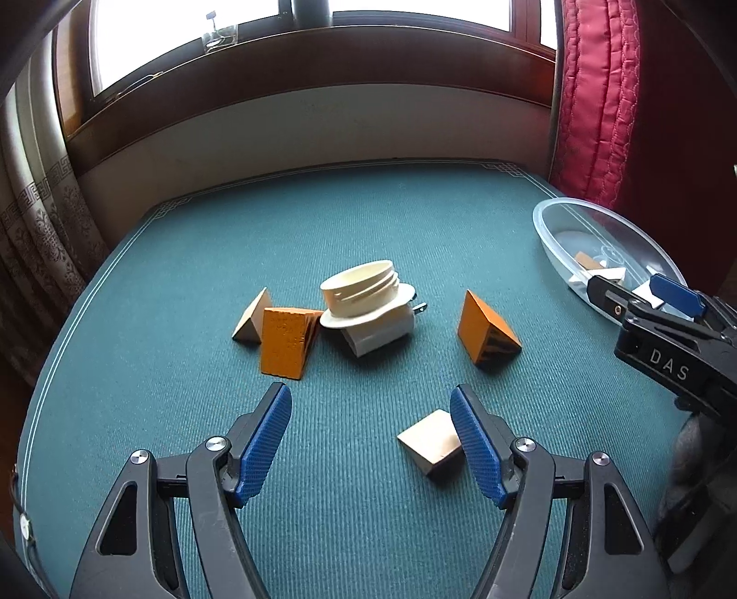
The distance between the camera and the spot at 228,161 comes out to 0.431 metres.
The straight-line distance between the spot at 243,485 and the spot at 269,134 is 0.523 metres.
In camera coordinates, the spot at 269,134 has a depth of 0.409 metres.
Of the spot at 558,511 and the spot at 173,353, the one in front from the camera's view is the spot at 558,511.
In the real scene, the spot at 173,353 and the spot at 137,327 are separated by 0.074 metres, point to point.
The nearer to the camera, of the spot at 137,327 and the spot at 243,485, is the spot at 243,485.
